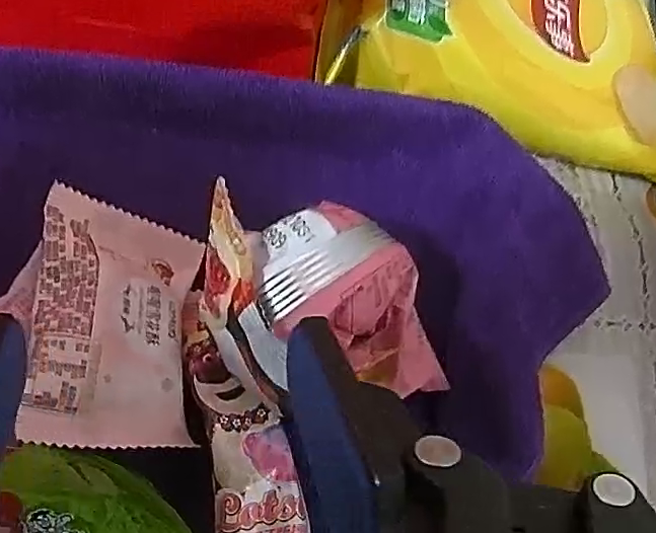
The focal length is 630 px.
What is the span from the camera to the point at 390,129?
226mm

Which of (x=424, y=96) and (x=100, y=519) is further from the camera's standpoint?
(x=424, y=96)

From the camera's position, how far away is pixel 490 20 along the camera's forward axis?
24.0 centimetres

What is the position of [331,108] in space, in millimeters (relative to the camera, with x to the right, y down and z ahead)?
(2, -56, 221)

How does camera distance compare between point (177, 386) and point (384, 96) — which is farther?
point (384, 96)

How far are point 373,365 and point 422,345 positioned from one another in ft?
0.073

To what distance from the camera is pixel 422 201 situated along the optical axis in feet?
0.753

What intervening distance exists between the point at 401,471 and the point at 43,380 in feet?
0.346

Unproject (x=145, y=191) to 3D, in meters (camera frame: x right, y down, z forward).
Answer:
(-0.067, -0.028, 0.222)

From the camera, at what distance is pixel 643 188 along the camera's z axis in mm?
274

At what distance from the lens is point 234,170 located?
231mm

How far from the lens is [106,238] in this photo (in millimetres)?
179

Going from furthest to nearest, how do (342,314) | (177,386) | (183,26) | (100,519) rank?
(183,26), (177,386), (342,314), (100,519)

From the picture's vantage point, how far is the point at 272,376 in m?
0.149

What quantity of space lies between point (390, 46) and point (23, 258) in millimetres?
158

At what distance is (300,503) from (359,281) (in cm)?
6.5

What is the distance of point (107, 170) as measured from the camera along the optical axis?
0.223 m

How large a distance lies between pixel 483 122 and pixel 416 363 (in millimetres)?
94

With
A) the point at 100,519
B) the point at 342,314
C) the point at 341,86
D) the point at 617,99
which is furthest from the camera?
the point at 617,99

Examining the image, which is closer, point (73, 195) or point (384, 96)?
point (73, 195)

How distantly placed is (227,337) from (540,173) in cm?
13.4

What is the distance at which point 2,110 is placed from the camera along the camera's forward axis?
21.7cm

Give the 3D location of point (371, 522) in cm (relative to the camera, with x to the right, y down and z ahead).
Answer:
(0.7, 3.3, 7.6)
